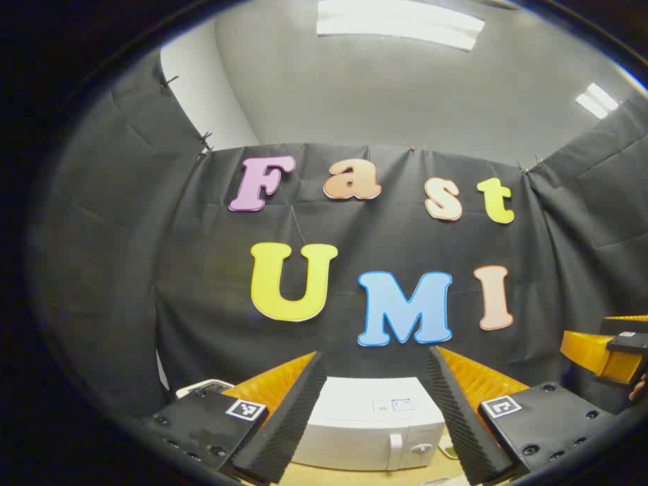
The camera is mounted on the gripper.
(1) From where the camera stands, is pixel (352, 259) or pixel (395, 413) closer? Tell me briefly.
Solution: It's pixel (395, 413).
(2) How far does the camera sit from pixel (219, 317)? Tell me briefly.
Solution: 77.6 centimeters.
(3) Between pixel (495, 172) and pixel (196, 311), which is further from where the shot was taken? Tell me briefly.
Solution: Pixel (495, 172) is further away.
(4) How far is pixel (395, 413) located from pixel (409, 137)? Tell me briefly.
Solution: Best guess: 267.9 centimeters.
